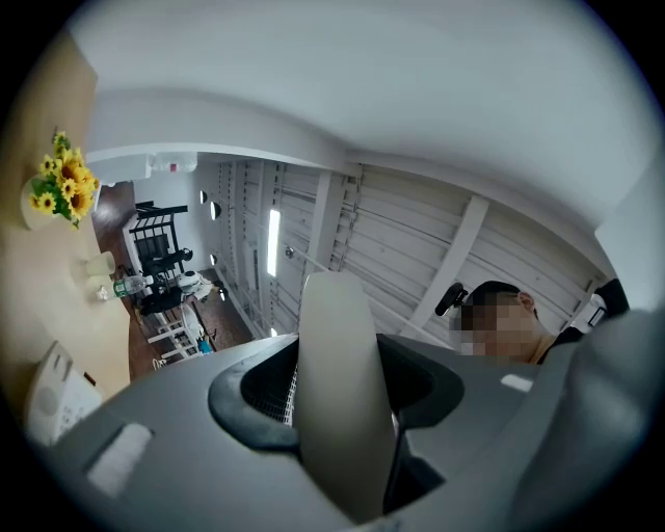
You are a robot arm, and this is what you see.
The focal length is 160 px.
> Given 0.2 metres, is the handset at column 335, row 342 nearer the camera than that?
Yes
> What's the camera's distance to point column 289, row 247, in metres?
The camera is separated from point column 289, row 247 by 2.328 metres.
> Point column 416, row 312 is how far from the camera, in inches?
From where the picture was taken, point column 416, row 312 is about 63.3 inches away.
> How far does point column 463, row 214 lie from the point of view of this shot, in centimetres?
Point column 463, row 214 has a depth from the camera of 127.6 centimetres.
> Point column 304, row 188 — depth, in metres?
The estimated depth of point column 304, row 188 from the camera is 2.563 metres.
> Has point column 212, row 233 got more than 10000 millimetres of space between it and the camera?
No
